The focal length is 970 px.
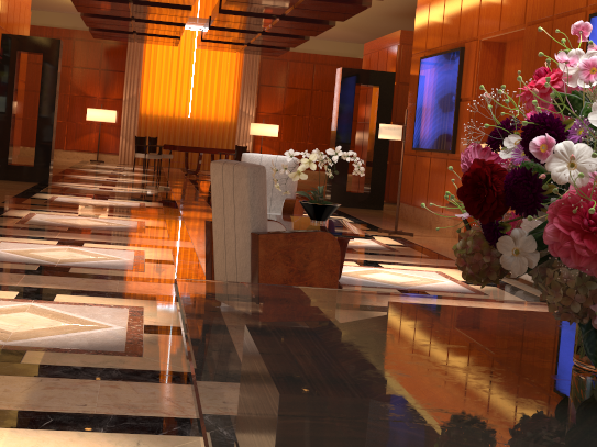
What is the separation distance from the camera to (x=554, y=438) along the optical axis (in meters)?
1.36

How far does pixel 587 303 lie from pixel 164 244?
26.4 ft

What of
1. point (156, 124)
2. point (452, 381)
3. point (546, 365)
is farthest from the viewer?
point (156, 124)

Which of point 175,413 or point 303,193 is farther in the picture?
point 303,193

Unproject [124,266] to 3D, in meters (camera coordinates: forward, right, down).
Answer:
(7.79, -1.39, 0.34)

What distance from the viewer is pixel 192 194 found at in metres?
17.2

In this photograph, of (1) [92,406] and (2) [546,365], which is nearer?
(2) [546,365]

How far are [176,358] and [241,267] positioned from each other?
1068 millimetres

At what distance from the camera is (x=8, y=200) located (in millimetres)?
12773

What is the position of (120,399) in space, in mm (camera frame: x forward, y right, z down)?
(4040, -731, 719)

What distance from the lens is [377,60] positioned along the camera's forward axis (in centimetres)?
2104

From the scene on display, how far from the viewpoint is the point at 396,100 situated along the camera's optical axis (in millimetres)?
19465

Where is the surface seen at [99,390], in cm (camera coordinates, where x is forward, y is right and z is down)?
(414, -84, 70)

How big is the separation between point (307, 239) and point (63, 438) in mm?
2496

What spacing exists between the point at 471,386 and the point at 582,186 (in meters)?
0.37

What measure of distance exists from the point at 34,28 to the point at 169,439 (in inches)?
1013

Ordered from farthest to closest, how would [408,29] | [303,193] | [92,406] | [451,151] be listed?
[408,29]
[451,151]
[303,193]
[92,406]

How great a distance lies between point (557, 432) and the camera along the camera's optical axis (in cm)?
140

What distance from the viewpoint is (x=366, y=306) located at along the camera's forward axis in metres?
2.31

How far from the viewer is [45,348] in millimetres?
4786

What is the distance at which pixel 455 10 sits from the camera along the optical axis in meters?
13.7

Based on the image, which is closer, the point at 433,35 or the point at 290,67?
the point at 433,35

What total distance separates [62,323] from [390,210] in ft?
42.1
